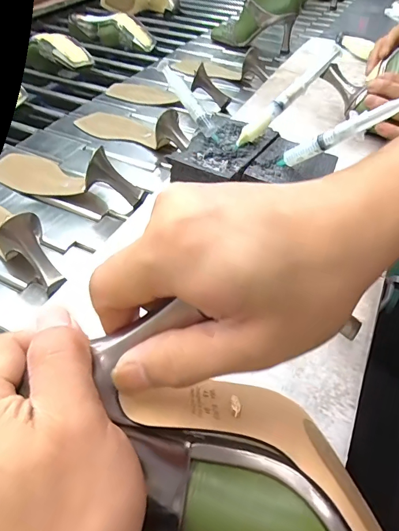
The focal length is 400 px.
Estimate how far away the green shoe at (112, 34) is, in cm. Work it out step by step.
Opposite edges: (68, 22), (155, 40)
Physical span across the line of sight ≈ 21.0 cm
Span in the image = √((155 - 68)² + (40 - 22)²) = 89 px
Depth = focal length × physical span / span in the image = 400 × 21.0 / 89 = 94.4 cm
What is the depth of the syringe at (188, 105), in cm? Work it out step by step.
Opposite edges: (162, 66), (218, 140)
Physical span across the line of sight ≈ 11.0 cm
Span in the image = √((218 - 162)² + (140 - 66)²) = 93 px
Depth = focal length × physical span / span in the image = 400 × 11.0 / 93 = 47.3 cm
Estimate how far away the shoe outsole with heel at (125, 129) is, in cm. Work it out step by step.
Opposite edges: (77, 127), (180, 127)
Physical span across the line of sight ≈ 15.9 cm
Span in the image = 180 - 77 = 103 px
Depth = focal length × physical span / span in the image = 400 × 15.9 / 103 = 61.7 cm
